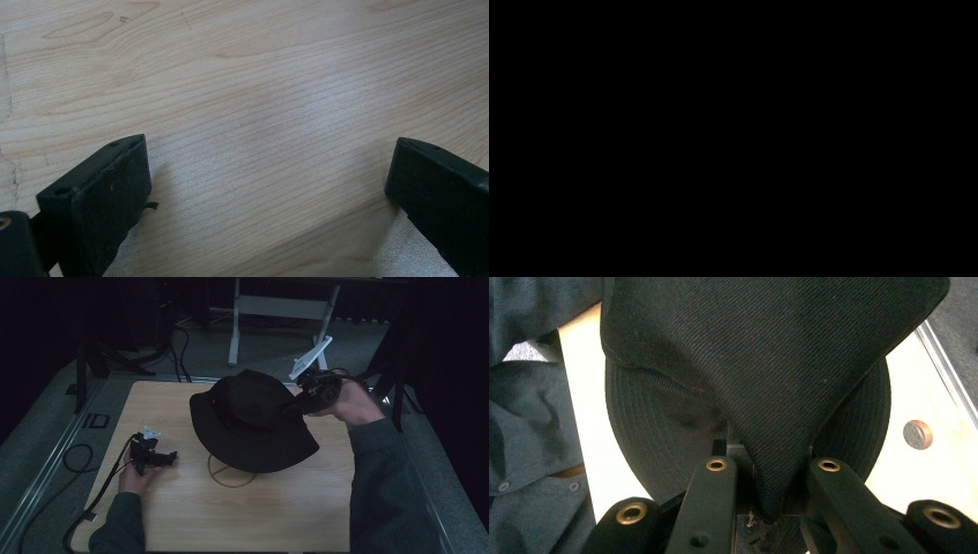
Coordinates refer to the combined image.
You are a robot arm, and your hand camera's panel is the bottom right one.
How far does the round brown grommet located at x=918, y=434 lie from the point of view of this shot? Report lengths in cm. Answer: 41 cm
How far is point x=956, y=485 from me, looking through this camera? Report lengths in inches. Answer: 15 in
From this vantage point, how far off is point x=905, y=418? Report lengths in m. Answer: 0.42 m
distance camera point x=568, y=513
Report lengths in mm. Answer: 379 mm
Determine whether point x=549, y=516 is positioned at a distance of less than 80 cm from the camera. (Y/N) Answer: Y
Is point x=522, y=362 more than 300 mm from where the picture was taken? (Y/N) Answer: Y
